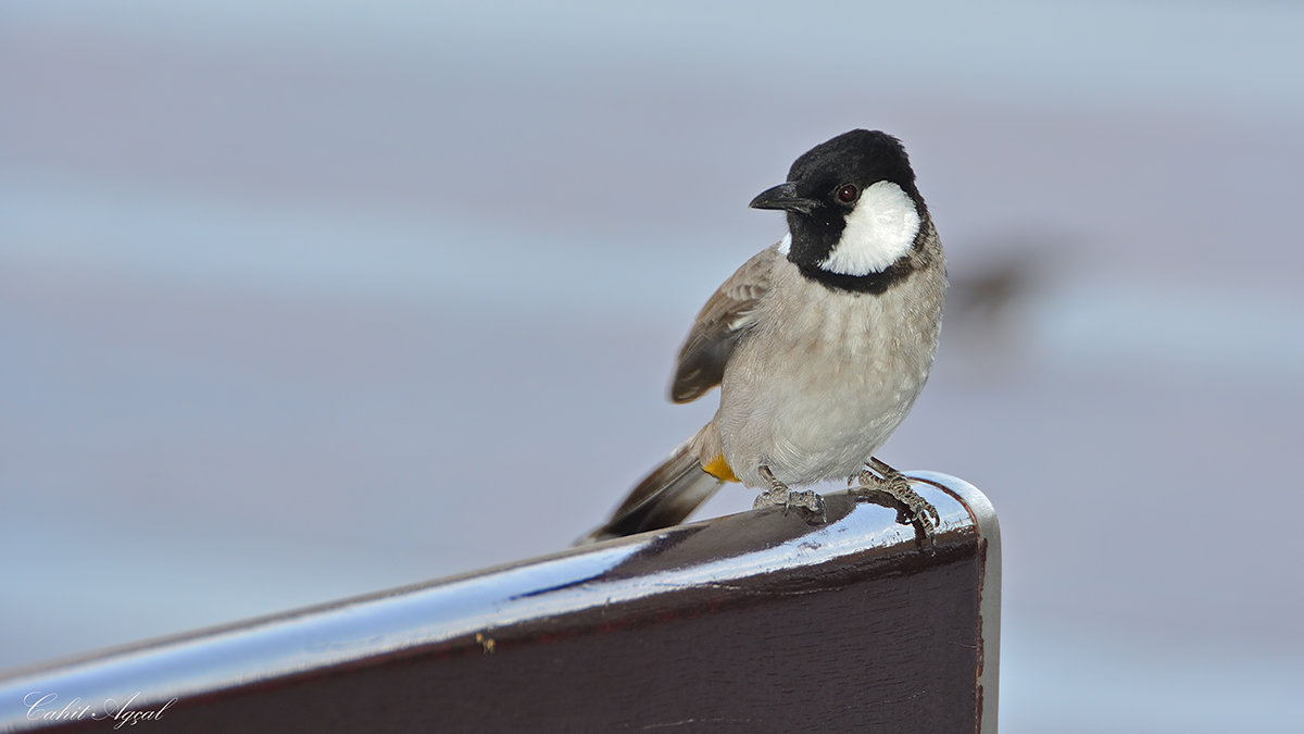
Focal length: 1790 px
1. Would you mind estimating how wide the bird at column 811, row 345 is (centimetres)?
7.4cm
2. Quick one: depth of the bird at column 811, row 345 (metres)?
0.586m
